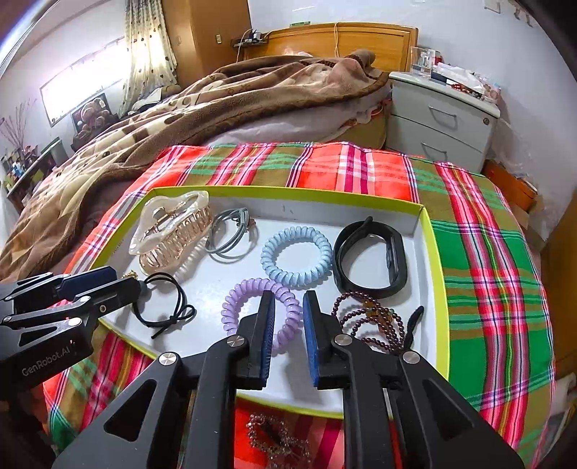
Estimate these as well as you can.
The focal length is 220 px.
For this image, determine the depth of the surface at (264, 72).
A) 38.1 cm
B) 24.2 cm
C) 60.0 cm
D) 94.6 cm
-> D
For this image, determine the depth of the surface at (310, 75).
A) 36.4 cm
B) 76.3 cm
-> B
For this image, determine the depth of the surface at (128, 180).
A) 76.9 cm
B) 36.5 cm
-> B
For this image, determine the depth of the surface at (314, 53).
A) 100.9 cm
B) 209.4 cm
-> A
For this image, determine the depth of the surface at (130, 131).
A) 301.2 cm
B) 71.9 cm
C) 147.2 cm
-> B
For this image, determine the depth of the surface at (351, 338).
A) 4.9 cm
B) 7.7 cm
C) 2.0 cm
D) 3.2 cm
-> B
